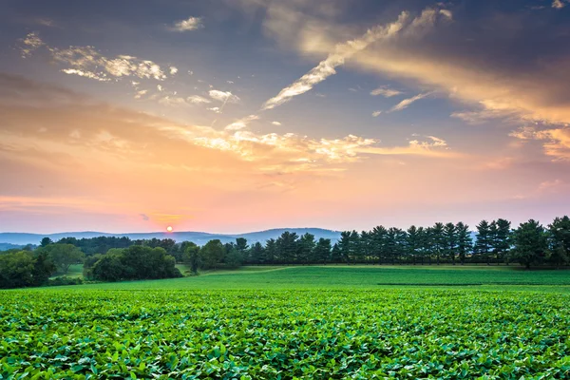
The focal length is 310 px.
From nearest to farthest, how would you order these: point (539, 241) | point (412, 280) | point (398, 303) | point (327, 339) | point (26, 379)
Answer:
point (26, 379)
point (327, 339)
point (398, 303)
point (412, 280)
point (539, 241)

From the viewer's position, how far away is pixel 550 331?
35.1 feet

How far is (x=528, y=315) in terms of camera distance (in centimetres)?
1441

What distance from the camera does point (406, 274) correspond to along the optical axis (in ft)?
233

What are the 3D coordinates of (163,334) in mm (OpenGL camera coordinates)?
(-3521, -4211, -8977)

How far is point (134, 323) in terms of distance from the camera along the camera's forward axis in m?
12.0

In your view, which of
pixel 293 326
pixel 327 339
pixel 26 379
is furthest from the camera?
pixel 293 326

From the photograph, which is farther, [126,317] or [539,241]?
[539,241]

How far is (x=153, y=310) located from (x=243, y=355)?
920 centimetres

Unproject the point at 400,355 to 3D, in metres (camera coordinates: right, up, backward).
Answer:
(2.92, -4.19, -7.81)

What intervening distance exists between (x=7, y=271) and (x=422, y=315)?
271 ft

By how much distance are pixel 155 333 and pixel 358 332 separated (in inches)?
250

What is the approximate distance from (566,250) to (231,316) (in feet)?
324

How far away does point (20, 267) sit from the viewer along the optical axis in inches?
2581

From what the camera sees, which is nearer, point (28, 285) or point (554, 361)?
point (554, 361)

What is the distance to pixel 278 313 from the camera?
45.7 ft

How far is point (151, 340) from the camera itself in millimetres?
7895

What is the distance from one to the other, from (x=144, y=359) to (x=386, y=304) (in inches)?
589

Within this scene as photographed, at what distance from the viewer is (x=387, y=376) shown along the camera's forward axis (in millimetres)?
6184

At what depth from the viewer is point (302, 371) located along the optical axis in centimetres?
702

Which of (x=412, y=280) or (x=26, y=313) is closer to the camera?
(x=26, y=313)

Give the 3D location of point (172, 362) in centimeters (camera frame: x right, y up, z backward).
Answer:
(-224, -344, -616)

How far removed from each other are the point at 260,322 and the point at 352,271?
71.3 m
